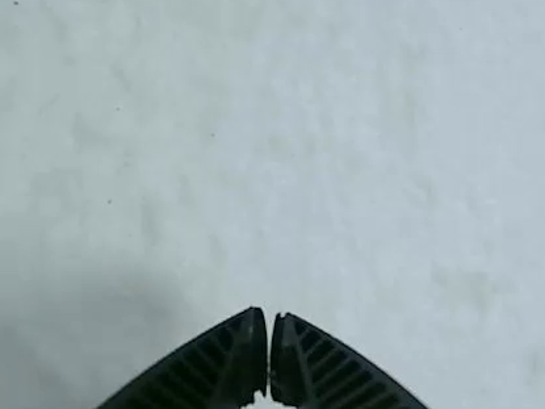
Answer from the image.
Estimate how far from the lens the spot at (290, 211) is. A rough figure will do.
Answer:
roughly 7 in
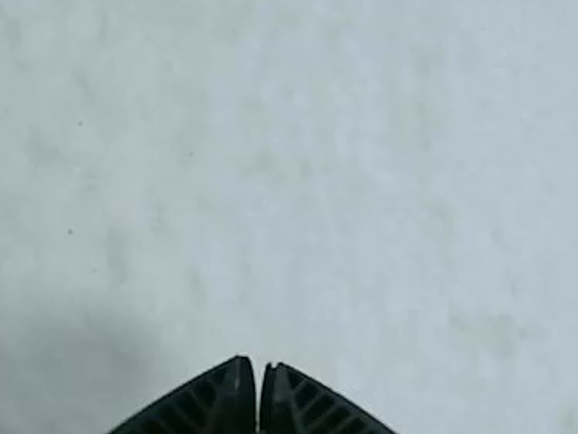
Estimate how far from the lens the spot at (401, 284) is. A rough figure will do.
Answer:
roughly 8 in
